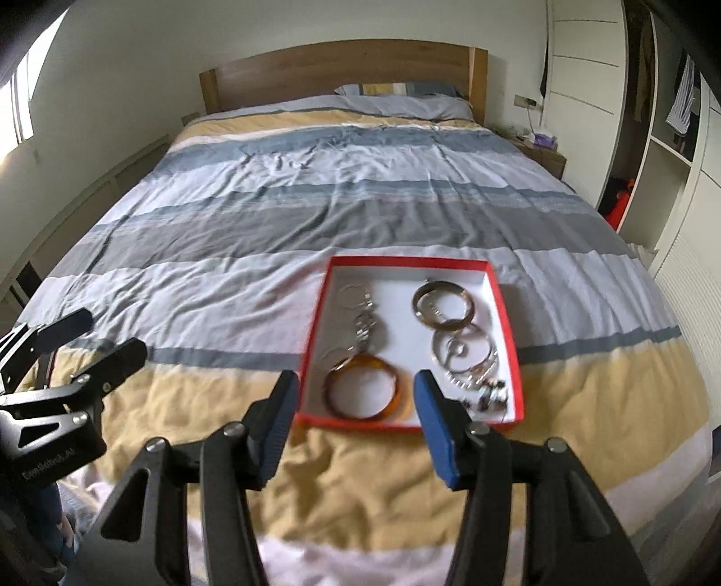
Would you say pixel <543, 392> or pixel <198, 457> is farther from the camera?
pixel <543, 392>
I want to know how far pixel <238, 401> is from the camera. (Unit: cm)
about 25.2 cm
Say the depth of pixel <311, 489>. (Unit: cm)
about 19.8 cm
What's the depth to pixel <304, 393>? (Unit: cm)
about 24.7 cm
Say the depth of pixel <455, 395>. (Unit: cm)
about 25.2 cm
